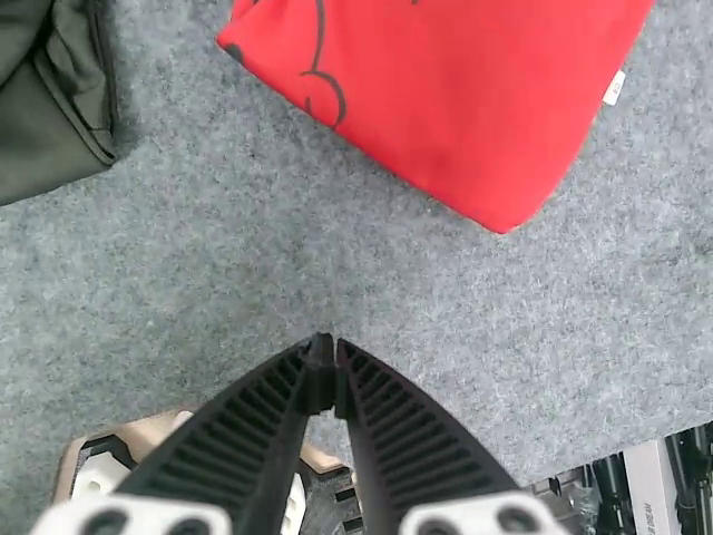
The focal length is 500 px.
Depth reading at pixel (301,472)? Report lengths in centimetres. Round it.
=> roughly 25 centimetres
Estimate the camera's range to pixel (421,153). Report lengths in centimetres. Round it.
=> roughly 21 centimetres
Estimate how far from the lens pixel (423,415) is. Report lengths in centimetres. Round it.
=> roughly 10 centimetres
Looking at this photo, is pixel (643,434) or pixel (234,375) farther from where the picture was taken?
=> pixel (643,434)
distance pixel (421,153) and pixel (191,386)
Report lengths in centimetres. Round it.
=> roughly 15 centimetres
